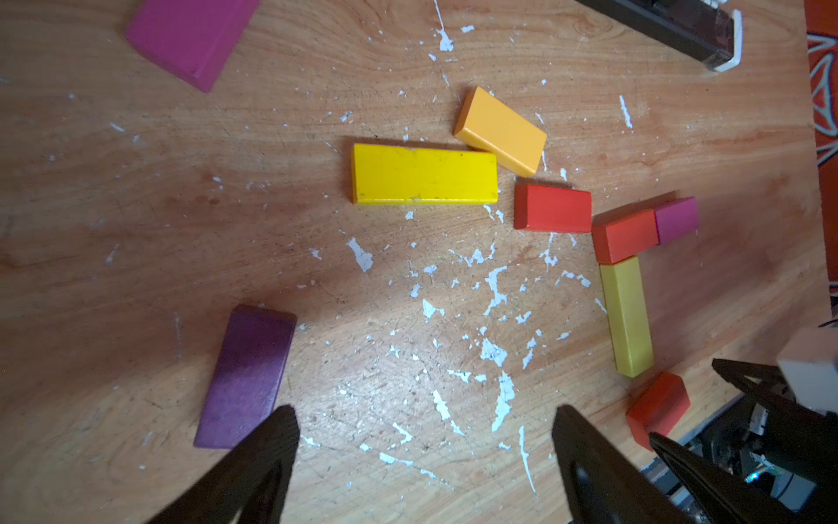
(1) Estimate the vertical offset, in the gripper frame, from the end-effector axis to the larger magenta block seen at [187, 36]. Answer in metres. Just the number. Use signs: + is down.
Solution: -0.109
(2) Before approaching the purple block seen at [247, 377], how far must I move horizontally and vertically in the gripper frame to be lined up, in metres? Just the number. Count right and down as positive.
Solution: (-0.082, 0.022)
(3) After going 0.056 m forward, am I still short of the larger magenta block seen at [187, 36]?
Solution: Yes
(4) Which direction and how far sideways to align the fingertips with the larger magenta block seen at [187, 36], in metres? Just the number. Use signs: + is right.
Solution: -0.103
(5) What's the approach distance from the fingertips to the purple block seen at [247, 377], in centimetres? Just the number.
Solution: 3.5
